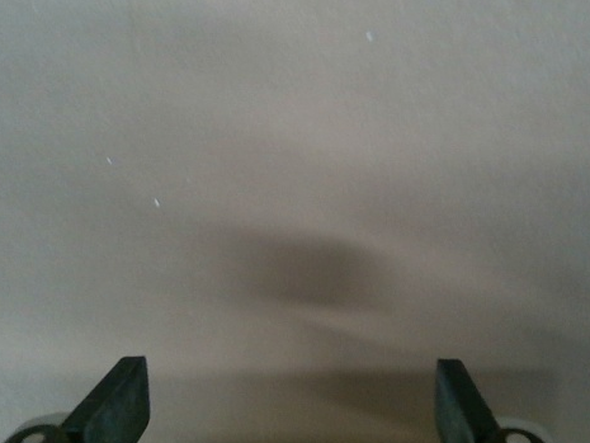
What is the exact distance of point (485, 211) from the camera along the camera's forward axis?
0.200 metres

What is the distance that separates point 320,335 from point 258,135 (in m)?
0.094

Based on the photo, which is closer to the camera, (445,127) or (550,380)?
(445,127)

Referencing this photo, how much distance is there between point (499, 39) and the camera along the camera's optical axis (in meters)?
0.177

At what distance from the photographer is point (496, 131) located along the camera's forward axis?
188mm

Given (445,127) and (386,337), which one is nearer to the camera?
(445,127)

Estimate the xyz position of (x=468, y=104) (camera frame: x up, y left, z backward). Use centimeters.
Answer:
(4.5, -6.8, -18.6)

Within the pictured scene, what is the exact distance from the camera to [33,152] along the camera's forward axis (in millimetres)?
207

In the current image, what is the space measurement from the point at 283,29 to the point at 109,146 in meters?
0.085

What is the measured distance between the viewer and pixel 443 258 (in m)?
0.208

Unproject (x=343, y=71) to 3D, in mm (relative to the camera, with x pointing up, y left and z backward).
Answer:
(58, -19, -186)

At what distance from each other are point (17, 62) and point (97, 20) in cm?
3.7

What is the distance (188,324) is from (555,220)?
16.6 cm

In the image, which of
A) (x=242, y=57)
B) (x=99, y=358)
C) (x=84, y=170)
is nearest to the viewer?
(x=242, y=57)

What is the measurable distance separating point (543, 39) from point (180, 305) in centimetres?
18.5

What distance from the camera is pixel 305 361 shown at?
0.754 feet

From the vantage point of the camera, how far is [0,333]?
0.237 metres

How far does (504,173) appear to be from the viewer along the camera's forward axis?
19.4 cm

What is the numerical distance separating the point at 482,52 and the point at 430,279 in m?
0.096

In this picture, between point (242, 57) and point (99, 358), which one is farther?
point (99, 358)

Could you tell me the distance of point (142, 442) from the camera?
0.828ft

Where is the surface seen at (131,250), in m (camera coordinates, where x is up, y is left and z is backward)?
(-0.012, 0.071, -0.218)

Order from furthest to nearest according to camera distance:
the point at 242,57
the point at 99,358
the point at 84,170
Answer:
the point at 99,358 > the point at 84,170 > the point at 242,57
